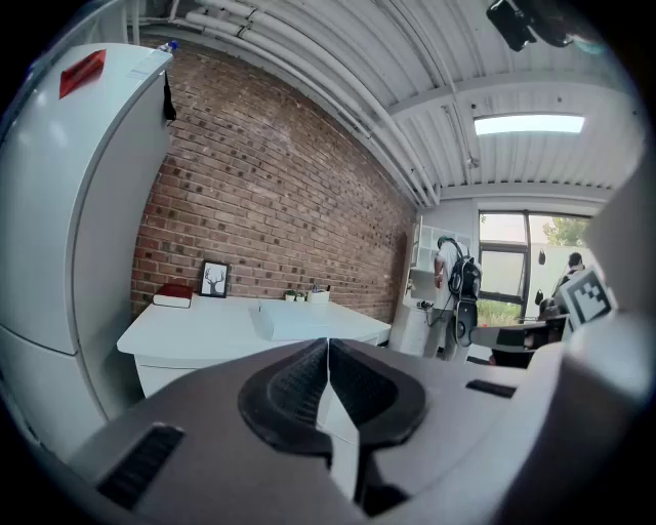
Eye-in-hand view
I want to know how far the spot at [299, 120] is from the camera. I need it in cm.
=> 105.5 cm
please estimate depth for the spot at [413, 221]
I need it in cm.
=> 278.4 cm
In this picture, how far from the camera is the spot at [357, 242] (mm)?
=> 1642 mm
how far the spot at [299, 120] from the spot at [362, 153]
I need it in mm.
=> 875 mm
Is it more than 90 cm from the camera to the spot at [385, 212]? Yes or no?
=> yes
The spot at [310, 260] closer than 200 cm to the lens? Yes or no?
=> yes
